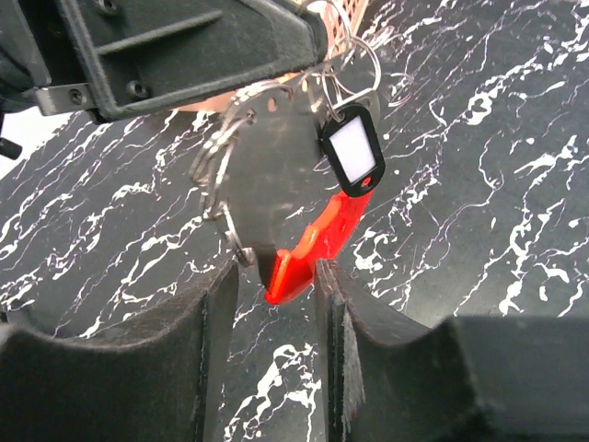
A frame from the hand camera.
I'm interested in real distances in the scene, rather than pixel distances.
How far is the spot at <426, 295> to the spot at <340, 216>? Roughly is fine.
=> ~187mm
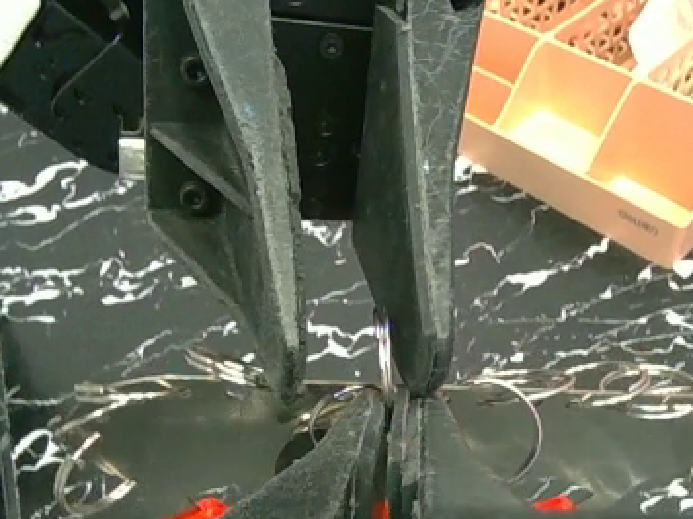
How far is the spot at <161, 145> to the spot at <627, 358>? Roughly is fine.
=> ~371mm
